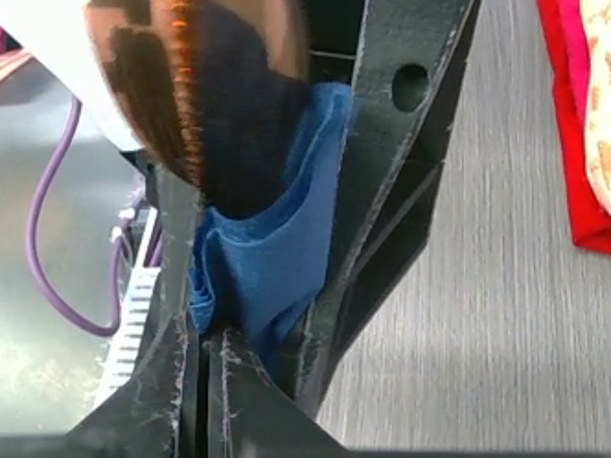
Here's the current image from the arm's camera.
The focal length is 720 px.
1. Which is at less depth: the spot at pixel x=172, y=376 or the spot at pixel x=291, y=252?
Closer: the spot at pixel x=172, y=376
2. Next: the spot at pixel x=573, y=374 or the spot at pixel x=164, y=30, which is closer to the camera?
Pretty sure it's the spot at pixel x=164, y=30.
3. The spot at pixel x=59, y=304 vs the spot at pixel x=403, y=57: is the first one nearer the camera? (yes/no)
No.
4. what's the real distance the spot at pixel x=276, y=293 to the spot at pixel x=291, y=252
Roughly 9 millimetres.
